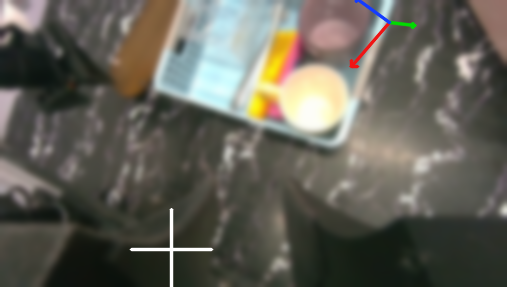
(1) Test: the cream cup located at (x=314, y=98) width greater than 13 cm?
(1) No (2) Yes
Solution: (1) No
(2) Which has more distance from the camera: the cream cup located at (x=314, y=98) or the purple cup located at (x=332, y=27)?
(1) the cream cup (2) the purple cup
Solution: (2) the purple cup
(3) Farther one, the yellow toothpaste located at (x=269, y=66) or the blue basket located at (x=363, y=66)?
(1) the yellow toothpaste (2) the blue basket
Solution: (1) the yellow toothpaste
